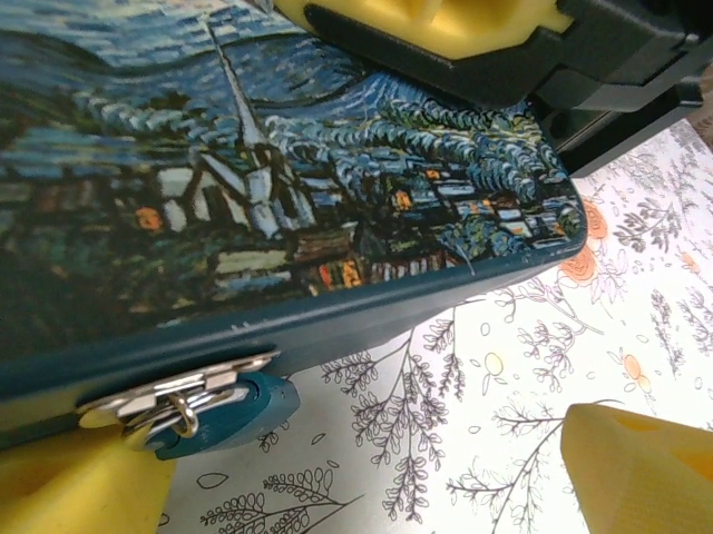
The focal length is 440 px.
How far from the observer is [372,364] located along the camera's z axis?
13.9 centimetres

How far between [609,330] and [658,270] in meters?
0.089

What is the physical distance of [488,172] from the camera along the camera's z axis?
0.077m

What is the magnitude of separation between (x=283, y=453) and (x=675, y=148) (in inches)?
17.18

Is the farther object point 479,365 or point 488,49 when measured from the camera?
point 479,365

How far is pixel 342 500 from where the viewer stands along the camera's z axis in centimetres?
11.6

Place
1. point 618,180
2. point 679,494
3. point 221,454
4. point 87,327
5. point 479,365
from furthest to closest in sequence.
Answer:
1. point 618,180
2. point 479,365
3. point 221,454
4. point 679,494
5. point 87,327

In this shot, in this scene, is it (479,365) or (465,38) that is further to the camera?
(479,365)

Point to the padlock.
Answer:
[228,409]

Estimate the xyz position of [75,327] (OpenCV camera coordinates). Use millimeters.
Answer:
(-26, 6, 40)

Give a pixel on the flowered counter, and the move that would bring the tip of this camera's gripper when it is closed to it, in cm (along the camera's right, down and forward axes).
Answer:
[535,356], offset (7.0, 0.2, 8.5)

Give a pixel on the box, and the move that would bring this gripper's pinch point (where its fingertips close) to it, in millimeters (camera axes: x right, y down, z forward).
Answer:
(279, 200), offset (-12, -43, -38)

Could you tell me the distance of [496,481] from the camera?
14.3 cm

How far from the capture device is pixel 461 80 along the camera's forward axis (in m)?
0.072

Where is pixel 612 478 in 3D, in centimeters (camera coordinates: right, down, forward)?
(4.5, 3.8, 7.7)

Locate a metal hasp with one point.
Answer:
[167,389]

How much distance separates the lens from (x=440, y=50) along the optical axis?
68 mm

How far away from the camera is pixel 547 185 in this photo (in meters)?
0.085

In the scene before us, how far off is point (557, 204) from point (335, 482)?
90mm

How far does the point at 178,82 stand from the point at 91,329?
0.033 m

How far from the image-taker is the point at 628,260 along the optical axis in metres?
0.254
